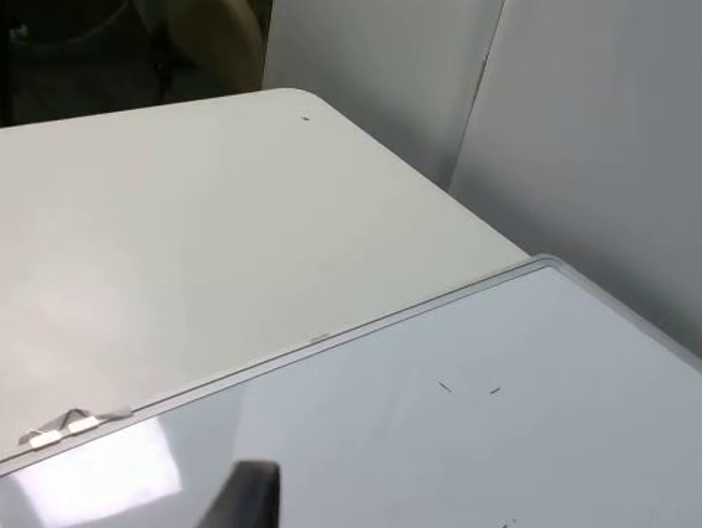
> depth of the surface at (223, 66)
about 2.06 m
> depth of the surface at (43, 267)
about 0.75 m
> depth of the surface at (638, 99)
about 0.84 m
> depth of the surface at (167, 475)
about 0.59 m
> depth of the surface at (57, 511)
about 0.55 m
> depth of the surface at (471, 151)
about 1.03 m
